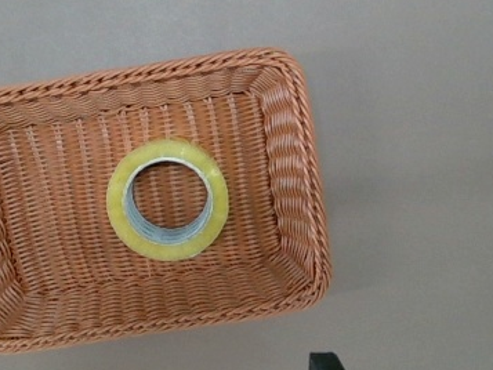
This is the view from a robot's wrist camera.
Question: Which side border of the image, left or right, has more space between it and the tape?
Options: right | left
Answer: right

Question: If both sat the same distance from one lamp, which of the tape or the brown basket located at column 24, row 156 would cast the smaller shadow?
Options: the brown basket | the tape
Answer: the tape

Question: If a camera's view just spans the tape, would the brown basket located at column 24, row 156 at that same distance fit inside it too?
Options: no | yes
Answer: no

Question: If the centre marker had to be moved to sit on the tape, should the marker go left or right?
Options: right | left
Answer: left

